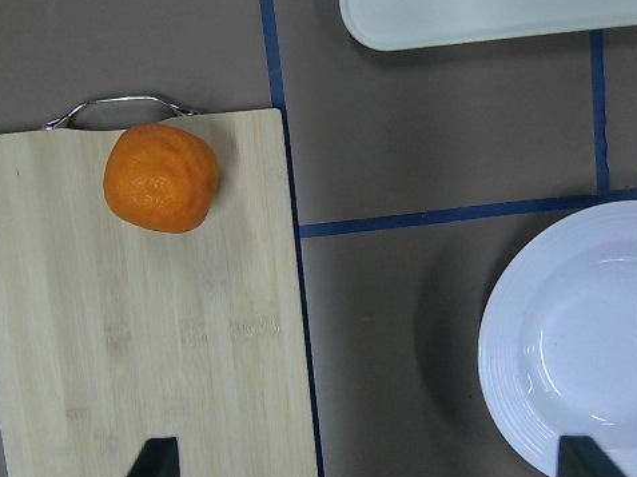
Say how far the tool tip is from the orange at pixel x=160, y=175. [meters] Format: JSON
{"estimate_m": 0.272}

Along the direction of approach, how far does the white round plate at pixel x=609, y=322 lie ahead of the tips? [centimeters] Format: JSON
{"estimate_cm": 31.5}

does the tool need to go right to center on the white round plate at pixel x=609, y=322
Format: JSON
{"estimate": true}

